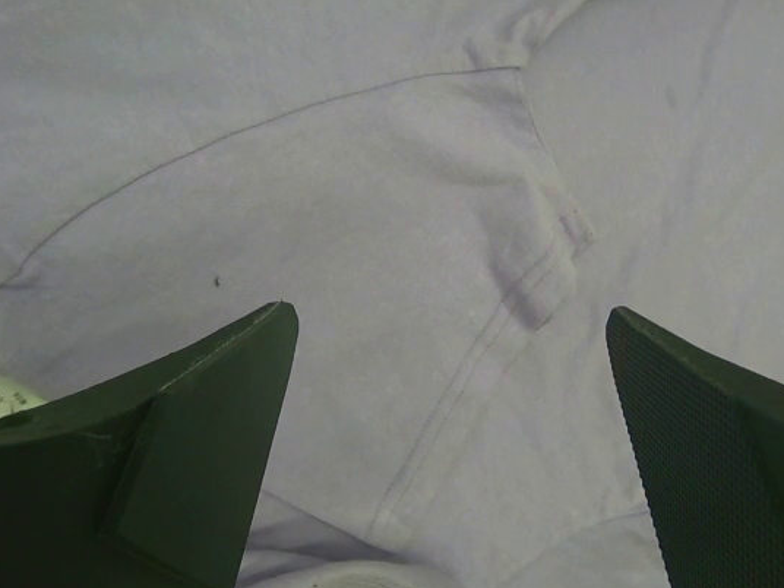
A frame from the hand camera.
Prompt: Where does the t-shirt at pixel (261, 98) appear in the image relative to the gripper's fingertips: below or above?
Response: above

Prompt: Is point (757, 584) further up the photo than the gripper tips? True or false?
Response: false

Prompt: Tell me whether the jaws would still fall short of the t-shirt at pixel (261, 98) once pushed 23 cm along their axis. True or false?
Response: false

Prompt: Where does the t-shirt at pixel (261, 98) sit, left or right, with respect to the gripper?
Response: left

